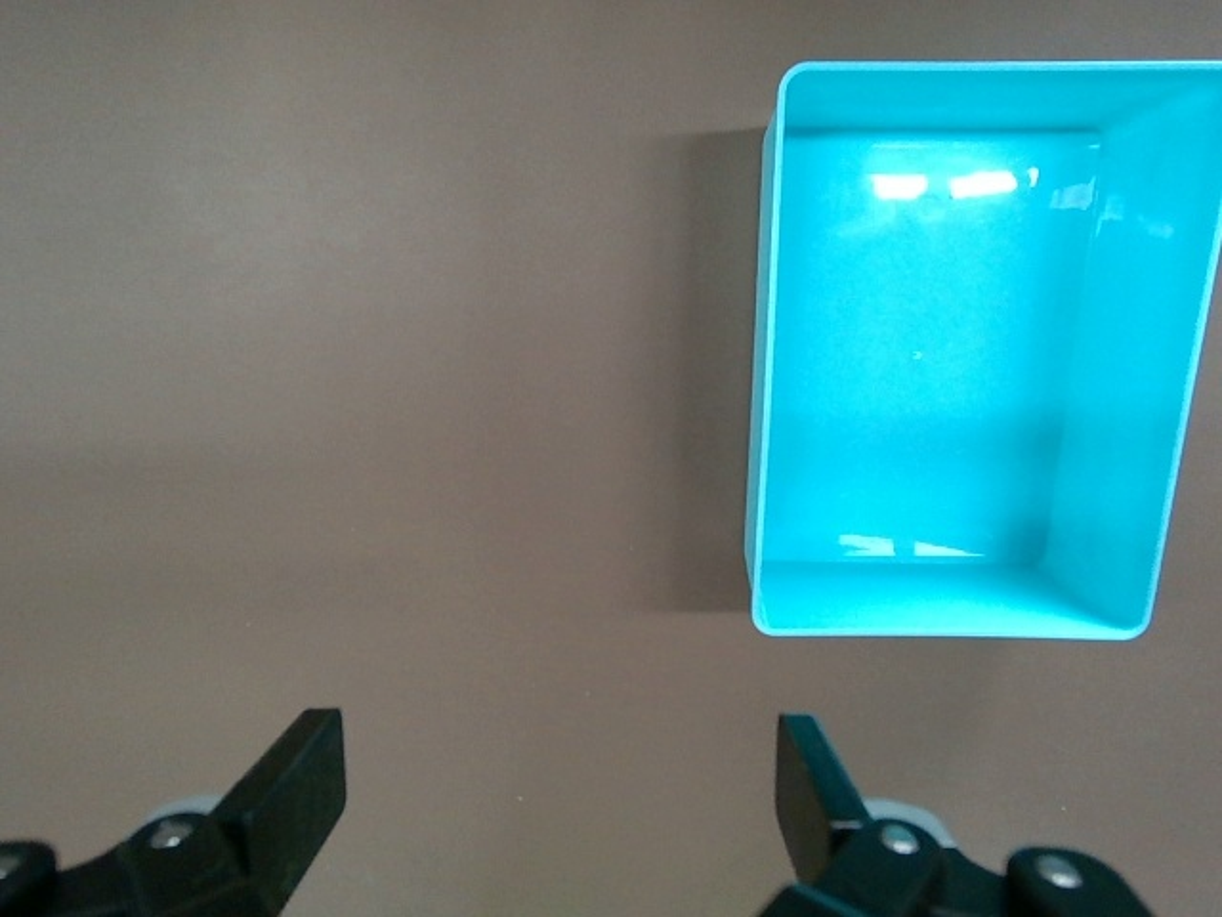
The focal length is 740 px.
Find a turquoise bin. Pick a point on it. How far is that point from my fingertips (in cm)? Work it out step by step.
Where the fingertips would meet: pixel (567, 730), depth ~ 16.4 cm
Turquoise bin: pixel (990, 234), depth ~ 48.7 cm
Forward = object depth - fingertip depth = 48.7 - 16.4 = 32.3 cm
Right of the fingertips ~ 25.9 cm
Down from the fingertips ~ -21.1 cm
Straight-line distance = sqrt(forward**2 + right**2 + down**2) = sqrt(32.3**2 + 25.9**2 + (-21.1)**2) = 46.5 cm
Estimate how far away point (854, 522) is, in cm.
53.7
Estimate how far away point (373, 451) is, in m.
0.53
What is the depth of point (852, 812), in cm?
11.4
